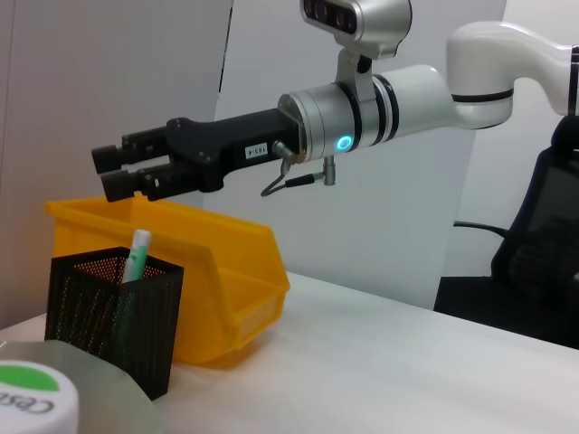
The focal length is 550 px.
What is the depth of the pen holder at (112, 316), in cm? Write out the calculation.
Physical size ≈ 9.6 cm
Edges: (47, 310), (175, 329)
Size in pixels = √((175 - 47)² + (329 - 310)²) = 129 px
Depth = focal length × physical size / size in pixels = 550 × 9.6 / 129 = 40.9 cm
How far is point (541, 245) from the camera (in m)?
2.150
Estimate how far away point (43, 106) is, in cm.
56.0
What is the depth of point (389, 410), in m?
0.501
